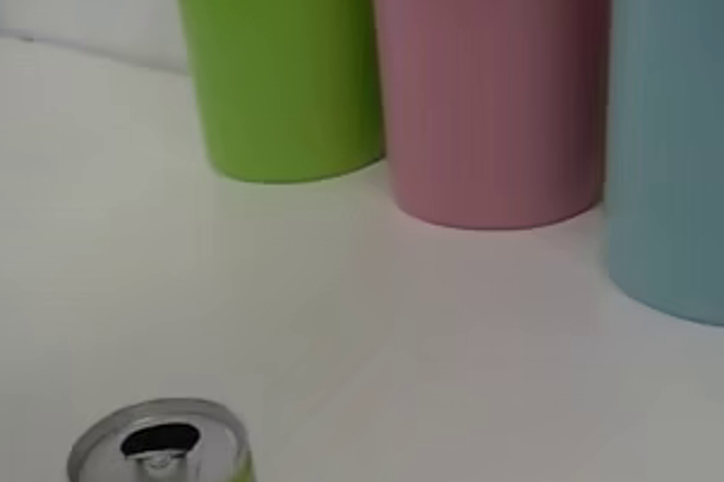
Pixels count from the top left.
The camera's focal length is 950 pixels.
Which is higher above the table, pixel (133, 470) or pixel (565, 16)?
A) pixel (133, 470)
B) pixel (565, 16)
B)
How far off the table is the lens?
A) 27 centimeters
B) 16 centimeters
A)
